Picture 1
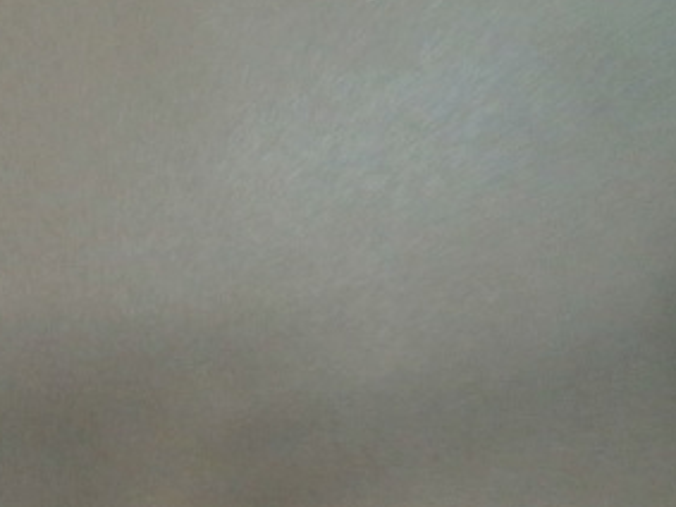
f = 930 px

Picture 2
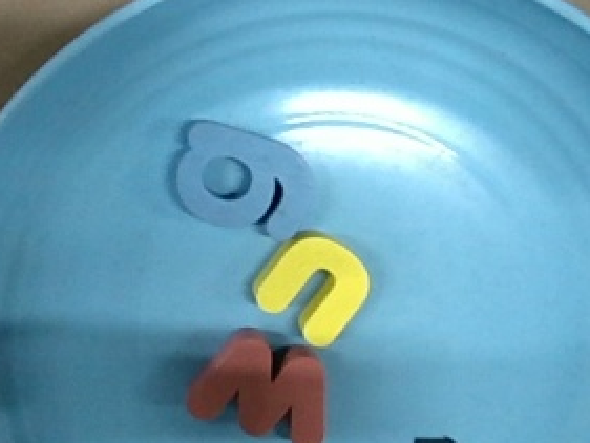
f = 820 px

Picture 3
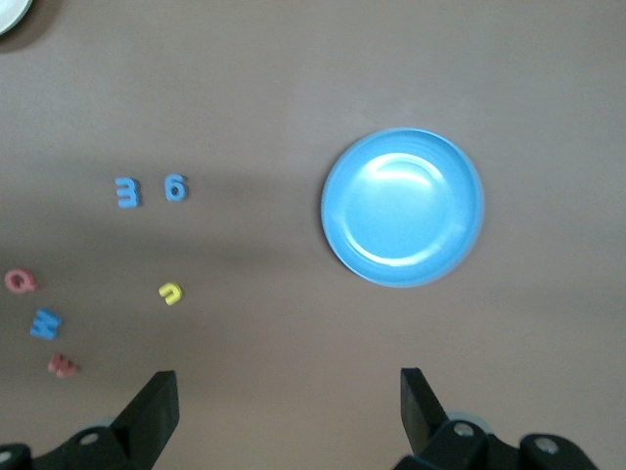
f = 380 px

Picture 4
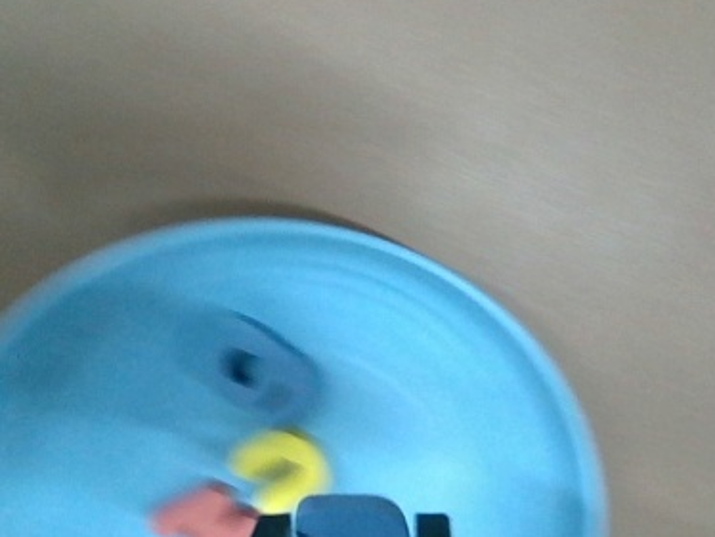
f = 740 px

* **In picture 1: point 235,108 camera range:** 24.0 cm.
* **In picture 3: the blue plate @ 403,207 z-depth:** 48.0 cm.
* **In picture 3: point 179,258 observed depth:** 49.9 cm.
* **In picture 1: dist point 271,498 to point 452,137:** 10.5 cm.
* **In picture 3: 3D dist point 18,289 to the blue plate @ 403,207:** 52.3 cm.
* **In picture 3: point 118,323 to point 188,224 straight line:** 17.3 cm.
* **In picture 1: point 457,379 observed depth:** 24.7 cm.
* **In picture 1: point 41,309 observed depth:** 23.0 cm.
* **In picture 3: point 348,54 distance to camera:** 45.1 cm.
